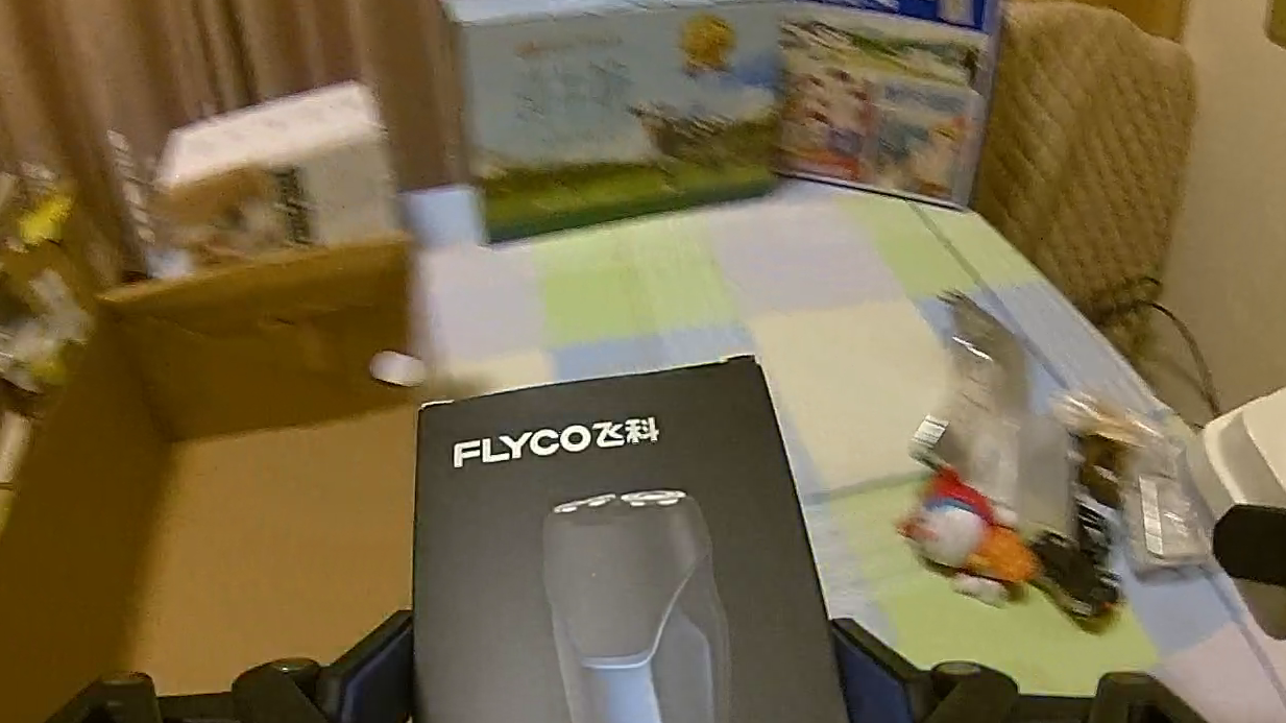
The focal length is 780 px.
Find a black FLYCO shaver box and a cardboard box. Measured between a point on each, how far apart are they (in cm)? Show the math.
Black FLYCO shaver box: pixel (626, 670), depth ≈ 12.8 cm
Cardboard box: pixel (209, 505), depth ≈ 44.0 cm
Offset across the image ≈ 26.3 cm
Depth offset = 44.0 − 12.8 = 31.2 cm
Total distance = √(offset across the image² + depth offset²) = √(26.3² + 31.2²) = 40.8 cm
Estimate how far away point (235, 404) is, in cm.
46.8
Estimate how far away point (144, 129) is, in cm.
127.7
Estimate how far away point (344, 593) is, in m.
0.397
